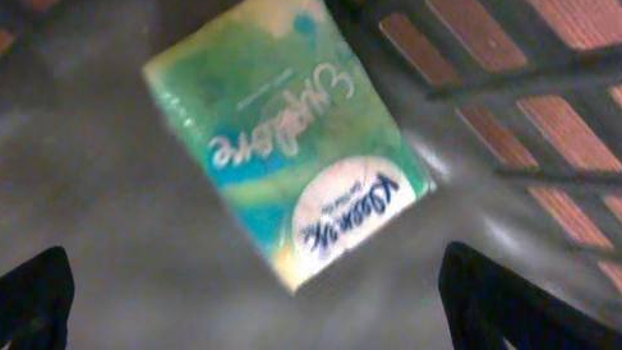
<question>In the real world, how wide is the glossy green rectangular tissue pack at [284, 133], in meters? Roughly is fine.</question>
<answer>I'd say 0.05 m.</answer>
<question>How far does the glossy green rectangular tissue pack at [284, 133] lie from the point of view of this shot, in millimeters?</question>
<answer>Close to 107 mm.</answer>
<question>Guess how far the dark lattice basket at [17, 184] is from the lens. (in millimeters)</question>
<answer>Somewhere near 126 mm.</answer>
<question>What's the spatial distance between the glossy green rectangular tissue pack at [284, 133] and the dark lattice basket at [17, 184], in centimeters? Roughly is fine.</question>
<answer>Estimated: 8 cm.</answer>
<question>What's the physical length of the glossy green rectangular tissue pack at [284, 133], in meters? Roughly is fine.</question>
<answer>Looks like 0.07 m.</answer>
